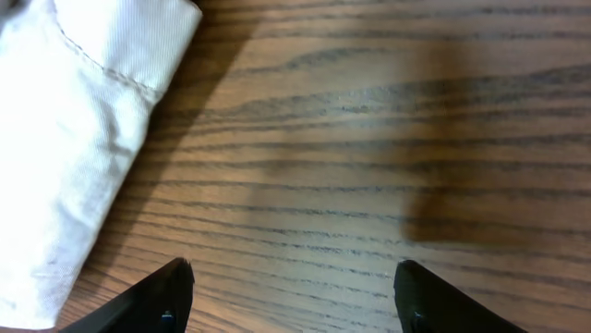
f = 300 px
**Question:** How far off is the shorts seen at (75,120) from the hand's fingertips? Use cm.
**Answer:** approx. 10.2 cm

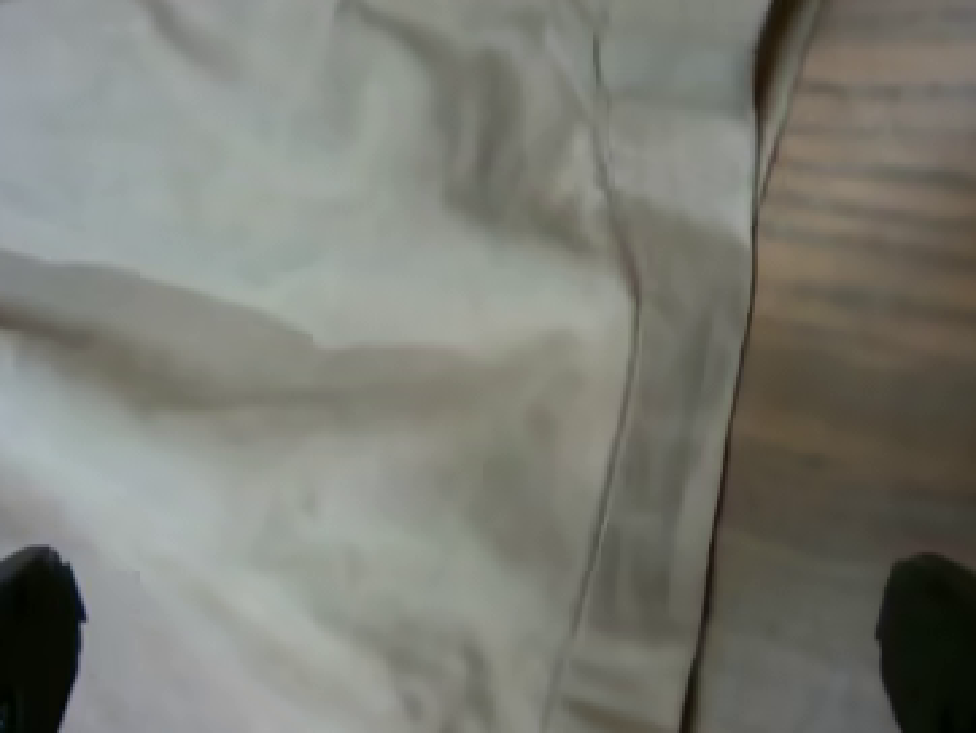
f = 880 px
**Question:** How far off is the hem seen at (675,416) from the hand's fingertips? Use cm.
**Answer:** approx. 8.9 cm

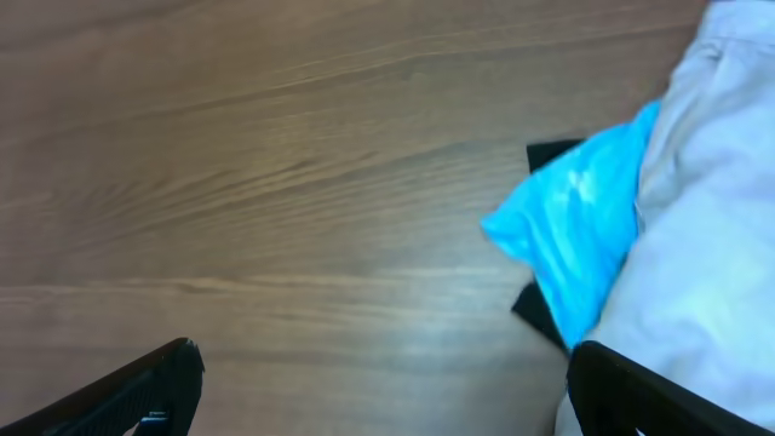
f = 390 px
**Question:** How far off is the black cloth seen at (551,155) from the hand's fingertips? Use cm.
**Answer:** approx. 30.7 cm

